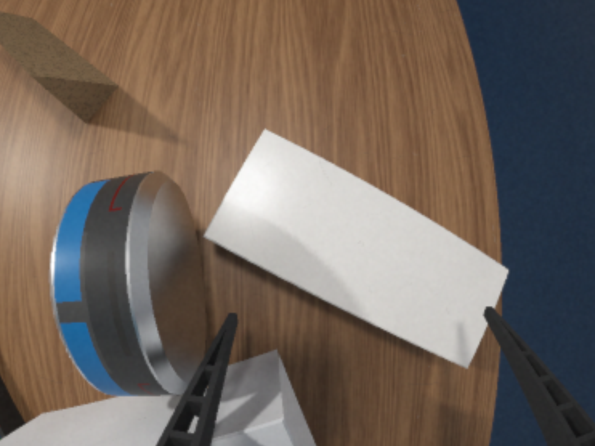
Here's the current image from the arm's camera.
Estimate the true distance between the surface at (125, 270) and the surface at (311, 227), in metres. 0.084
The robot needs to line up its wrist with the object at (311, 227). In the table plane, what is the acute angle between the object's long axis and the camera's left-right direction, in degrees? 28
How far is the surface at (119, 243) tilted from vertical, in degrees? 74
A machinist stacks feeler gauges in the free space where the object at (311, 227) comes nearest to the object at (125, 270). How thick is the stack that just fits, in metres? 0.006
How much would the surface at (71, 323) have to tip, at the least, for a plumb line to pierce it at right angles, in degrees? 12
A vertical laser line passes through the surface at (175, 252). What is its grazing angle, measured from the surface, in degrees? 0
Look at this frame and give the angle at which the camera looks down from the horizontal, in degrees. 81
